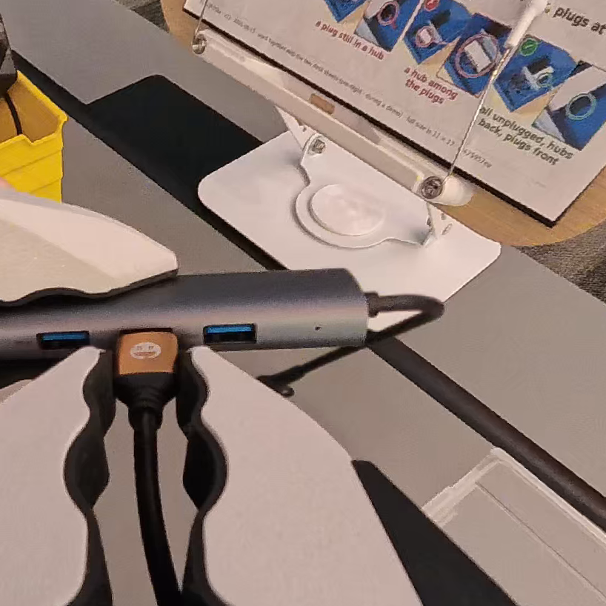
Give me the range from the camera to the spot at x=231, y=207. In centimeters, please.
53.6 cm
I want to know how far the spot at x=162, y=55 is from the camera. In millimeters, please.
686 mm
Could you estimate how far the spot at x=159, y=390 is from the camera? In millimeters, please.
127 mm
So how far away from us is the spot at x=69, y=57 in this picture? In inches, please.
25.8 in
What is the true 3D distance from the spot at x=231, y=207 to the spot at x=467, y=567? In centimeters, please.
47.8 cm
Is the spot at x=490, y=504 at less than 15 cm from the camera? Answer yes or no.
No
